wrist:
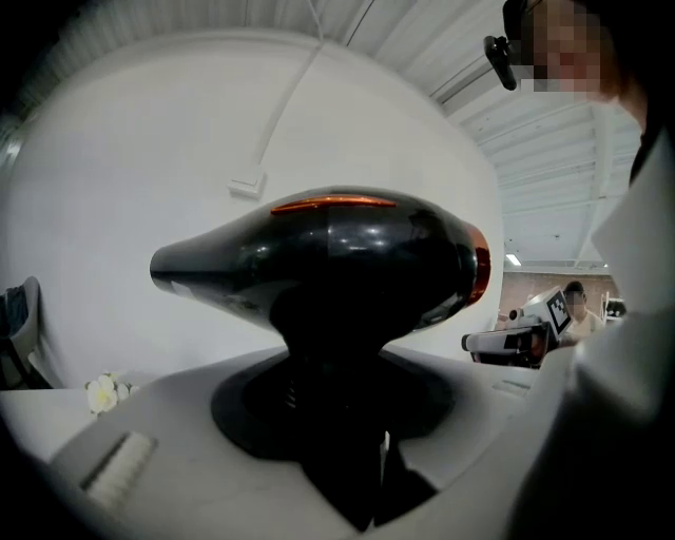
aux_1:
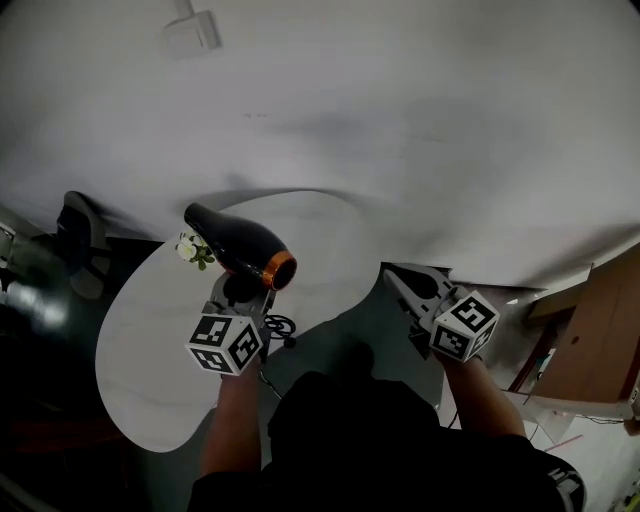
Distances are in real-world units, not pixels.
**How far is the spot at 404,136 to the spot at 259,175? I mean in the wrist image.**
27.0 inches

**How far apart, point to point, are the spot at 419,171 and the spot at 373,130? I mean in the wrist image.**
10.7 inches

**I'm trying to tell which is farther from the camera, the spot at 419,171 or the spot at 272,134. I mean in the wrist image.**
The spot at 419,171

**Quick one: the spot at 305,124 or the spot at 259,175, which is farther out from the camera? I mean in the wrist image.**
The spot at 305,124

